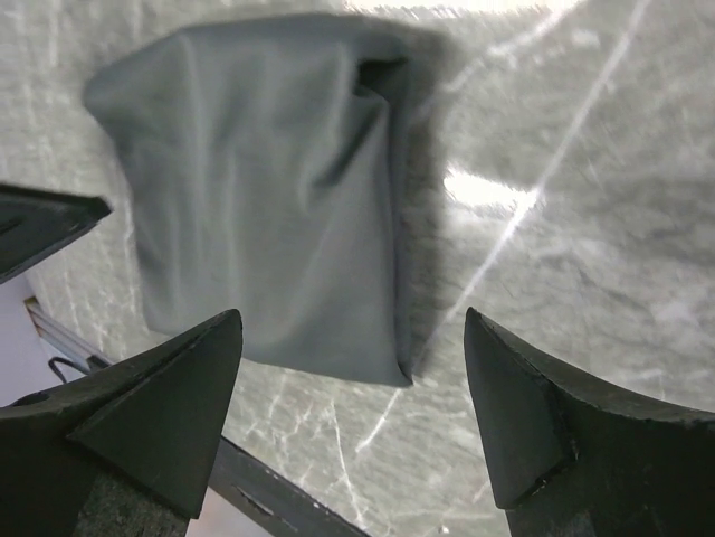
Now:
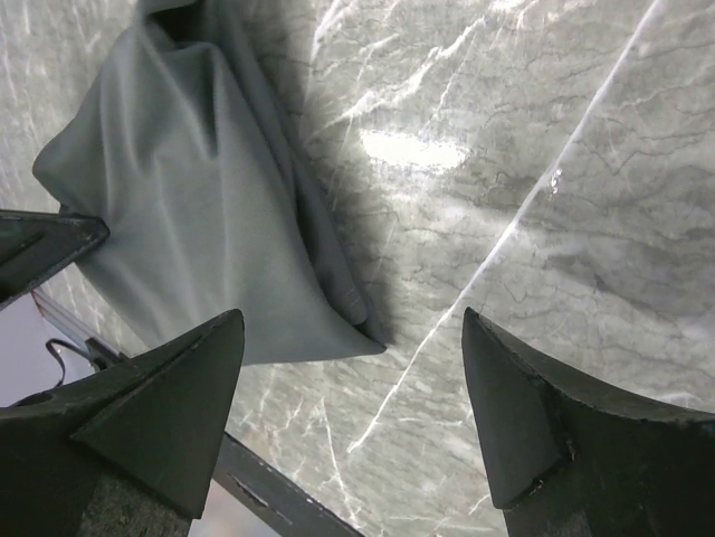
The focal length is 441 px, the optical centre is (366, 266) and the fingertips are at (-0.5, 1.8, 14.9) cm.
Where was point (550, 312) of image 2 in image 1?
[542, 306]
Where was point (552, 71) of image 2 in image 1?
[539, 103]
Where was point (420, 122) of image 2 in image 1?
[428, 145]
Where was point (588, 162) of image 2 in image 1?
[571, 177]
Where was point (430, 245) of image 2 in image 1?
[437, 251]
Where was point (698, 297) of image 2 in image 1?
[665, 286]
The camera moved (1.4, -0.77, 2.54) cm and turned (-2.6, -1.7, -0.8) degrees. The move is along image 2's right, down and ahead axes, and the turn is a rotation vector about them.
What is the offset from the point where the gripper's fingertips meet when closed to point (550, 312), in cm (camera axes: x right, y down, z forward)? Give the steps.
Match in image 1: (542, 306)
Lens distortion: small
Without the rotation = (542, 306) rotated by (2.6, 1.7, 0.8) degrees = (556, 289)
Disparity in y = 289 − 312 = -23 px
Pixels from centre = 289 − 266 = 23 px
Depth = (focal length × move down − pixels from centre × move ahead) / disparity = (441 × (-0.77) − 23 × 2.54) / (-23) = (-339.57 − 58.42) / (-23) = -397.99 / (-23) = 17.3 cm
Right of the camera = (x − centre x) × depth / focal length = (550 − 366) × 17.3 / 441 = 7.2 cm
Down from the camera = (y − centre y) × depth / focal length = (312 − 266) × 17.3 / 441 = 1.8 cm
From the fingertips = (right, down, depth) − fingertips = (7.2, 1.8, 17.3) − (-0.5, 1.8, 14.9) = (7.7, 0.0, 2.4) cm
Is that point where the fingertips would close? no
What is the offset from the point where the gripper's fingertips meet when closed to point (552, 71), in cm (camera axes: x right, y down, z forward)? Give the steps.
Match in image 1: (539, 103)
Lens distortion: small
Without the rotation = (539, 103) rotated by (2.6, 1.7, 0.8) degrees = (560, 80)
Disparity in y = 80 − 71 = 9 px, too small to triangulate
Depth by eye ≈ 13.3 cm
Right of the camera = (x − centre x) × depth / focal length = (552 − 366) × 13.3 / 441 = 5.6 cm
Down from the camera = (y − centre y) × depth / focal length = (71 − 266) × 13.3 / 441 = -5.9 cm
From the fingertips = (right, down, depth) − fingertips = (5.6, -5.9, 13.3) − (-0.5, 1.8, 14.9) = (6.1, -7.7, -1.6) cm
Is that point where the fingertips would close? no
